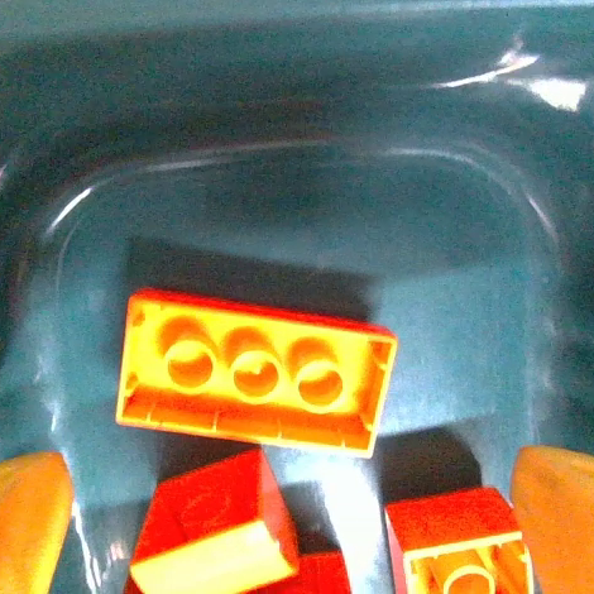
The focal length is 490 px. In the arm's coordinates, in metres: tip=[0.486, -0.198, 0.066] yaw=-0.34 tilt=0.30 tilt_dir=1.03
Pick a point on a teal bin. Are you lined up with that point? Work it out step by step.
Teal bin: pixel (444, 167)
Spot straight below the gripper: (282, 411)
Error right in the image: about 0.041 m
Error up in the image: about 0.059 m
Image right, in the arm's axes = (cos(yaw), sin(yaw)) = (cos(-0.34), sin(-0.34)) = (0.943, -0.333)
Image up, in the arm's axes = (-sin(yaw), cos(yaw)) = (0.333, 0.943)
Move = error right * image right + error up * image up = 0.041 * (0.943, -0.333) + 0.059 * (0.333, 0.943) = (0.058, 0.042) m
Target = tip + move = (0.486, -0.198) + (0.058, 0.042) = (0.544, -0.156) m
Distance to move = sqrt(0.058^2 + 0.042^2) = 0.072 m
Lined up (within 0.02 m)? 0.072 >= 0.02, so no
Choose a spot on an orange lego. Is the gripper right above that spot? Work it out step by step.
Orange lego: pixel (214, 367)
Spot straight below the gripper: (282, 411)
Error right in the image: about -0.015 m
Error up in the image: about 0.014 m
Image right, in the arm's axes = (cos(yaw), sin(yaw)) = (cos(-0.34), sin(-0.34)) = (0.943, -0.333)
Image up, in the arm's axes = (-sin(yaw), cos(yaw)) = (0.333, 0.943)
Move = error right * image right + error up * image up = -0.015 * (0.943, -0.333) + 0.014 * (0.333, 0.943) = (-0.009, 0.018) m
Target = tip + move = (0.486, -0.198) + (-0.009, 0.018) = (0.477, -0.180) m
Distance to move = sqrt((-0.009)^2 + 0.018^2) = 0.02012 m
Lined up (within 0.02 m)? 0.02012 >= 0.02, so no
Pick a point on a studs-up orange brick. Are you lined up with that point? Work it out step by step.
Studs-up orange brick: pixel (219, 536)
Spot straight below the gripper: (282, 411)
Error right in the image: about -0.016 m
Error up in the image: about -0.021 m
Image right, in the arm's axes = (cos(yaw), sin(yaw)) = (cos(-0.34), sin(-0.34)) = (0.943, -0.333)
Image up, in the arm's axes = (-sin(yaw), cos(yaw)) = (0.333, 0.943)
Move = error right * image right + error up * image up = -0.016 * (0.943, -0.333) + (-0.021) * (0.333, 0.943) = (-0.022, -0.014) m
Target = tip + move = (0.486, -0.198) + (-0.022, -0.014) = (0.464, -0.212) m
Distance to move = sqrt((-0.022)^2 + (-0.014)^2) = 0.026 m
Lined up (within 0.02 m)? 0.026 >= 0.02, so no
